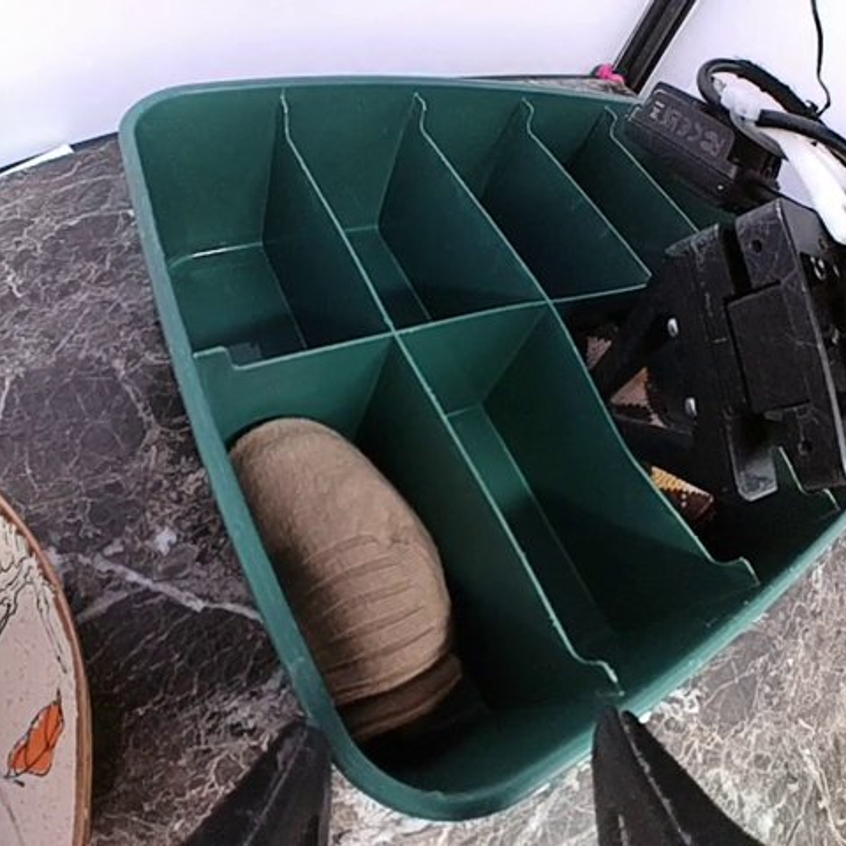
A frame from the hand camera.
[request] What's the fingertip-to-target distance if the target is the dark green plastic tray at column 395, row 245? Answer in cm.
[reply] It's 23.0 cm.
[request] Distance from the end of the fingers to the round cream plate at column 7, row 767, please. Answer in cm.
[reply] Around 13.7 cm, I'd say.
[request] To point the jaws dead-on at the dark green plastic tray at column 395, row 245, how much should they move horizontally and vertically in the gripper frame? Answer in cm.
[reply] You'd move 2.8 cm left and 5.2 cm up.
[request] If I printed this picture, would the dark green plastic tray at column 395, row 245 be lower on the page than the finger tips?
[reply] No.
